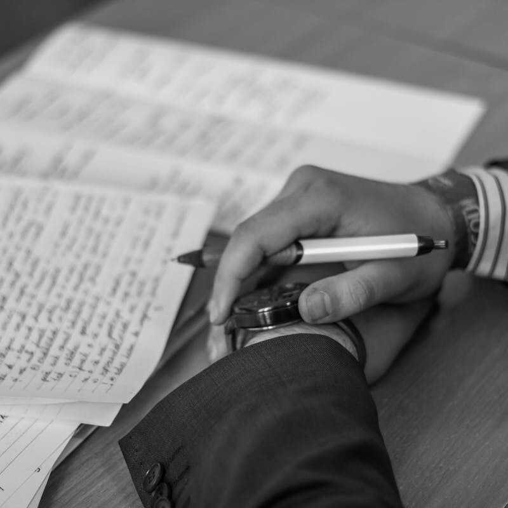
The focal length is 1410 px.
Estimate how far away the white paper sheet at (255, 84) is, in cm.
91.2
